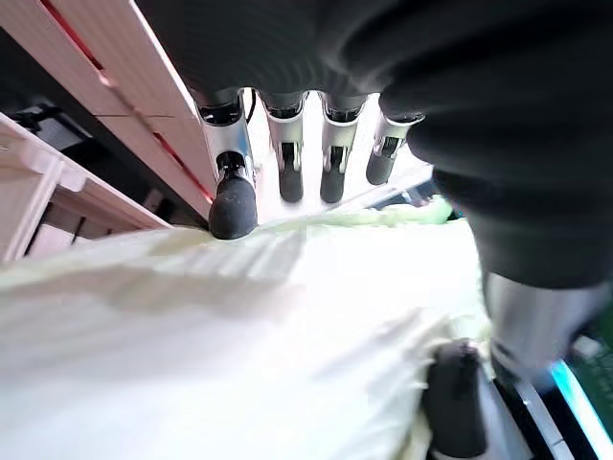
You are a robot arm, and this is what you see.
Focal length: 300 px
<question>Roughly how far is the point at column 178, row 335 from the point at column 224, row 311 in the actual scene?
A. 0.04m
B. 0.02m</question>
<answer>B</answer>
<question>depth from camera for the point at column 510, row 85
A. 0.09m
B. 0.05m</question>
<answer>B</answer>
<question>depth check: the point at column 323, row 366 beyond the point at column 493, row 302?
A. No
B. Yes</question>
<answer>B</answer>
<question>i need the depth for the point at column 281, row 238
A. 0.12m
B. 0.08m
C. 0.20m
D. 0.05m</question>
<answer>C</answer>
